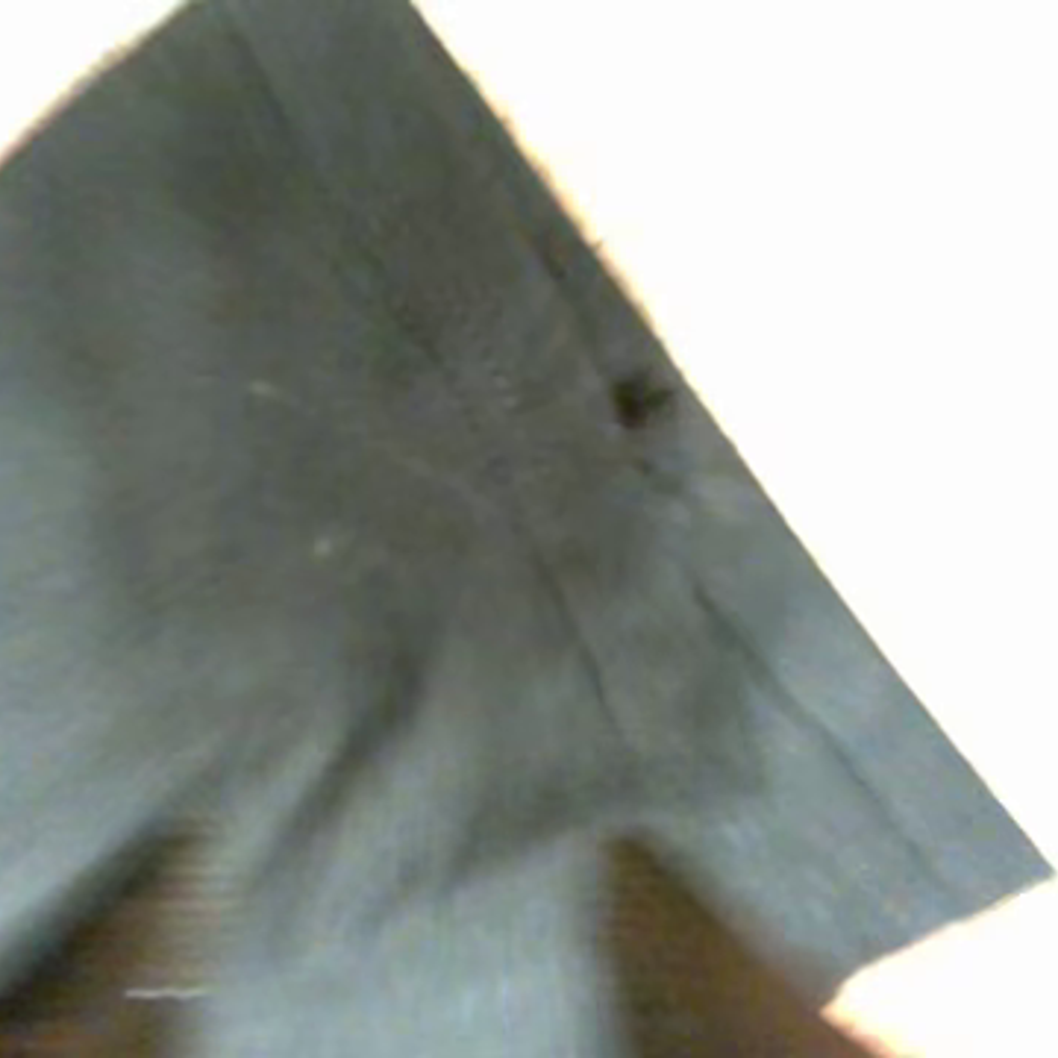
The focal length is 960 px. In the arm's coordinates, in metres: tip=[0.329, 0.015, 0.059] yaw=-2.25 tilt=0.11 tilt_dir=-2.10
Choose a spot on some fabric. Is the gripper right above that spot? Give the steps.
Fabric: pixel (236, 524)
Going straight down, the gripper lands at: (359, 585)
Gap right in the image ≈ -0.019 m
Gap up in the image ≈ 0.011 m
Image right, in the arm's axes = (cos(yaw), sin(yaw)) = (cos(-2.25), sin(-2.25)) = (-0.628, -0.778)
Image up, in the arm's axes = (-sin(yaw), cos(yaw)) = (0.778, -0.628)
Move = gap right × image right + gap up × image up = -0.019 × (-0.628, -0.778) + 0.011 × (0.778, -0.628) = (0.020, 0.008) m
New position = tip + move = (0.329, 0.015) + (0.020, 0.008) = (0.349, 0.023) m
Distance to move = √(0.020² + 0.008²) = 0.022 m
Lined up (within 0.02 m)? 0.022 ≥ 0.02, so no
